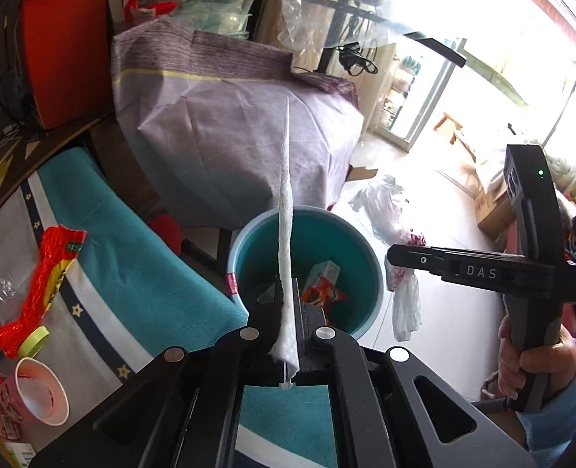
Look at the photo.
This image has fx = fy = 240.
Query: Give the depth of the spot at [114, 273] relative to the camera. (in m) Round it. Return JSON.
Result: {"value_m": 0.22}
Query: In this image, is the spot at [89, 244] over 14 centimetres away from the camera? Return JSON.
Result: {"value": true}
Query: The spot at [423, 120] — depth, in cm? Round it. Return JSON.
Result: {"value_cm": 130}
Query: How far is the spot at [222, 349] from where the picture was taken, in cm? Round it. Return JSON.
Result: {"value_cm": 7}
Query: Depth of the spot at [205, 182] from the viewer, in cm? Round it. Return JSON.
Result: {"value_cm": 40}
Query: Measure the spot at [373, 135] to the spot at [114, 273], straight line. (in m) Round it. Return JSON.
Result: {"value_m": 1.74}
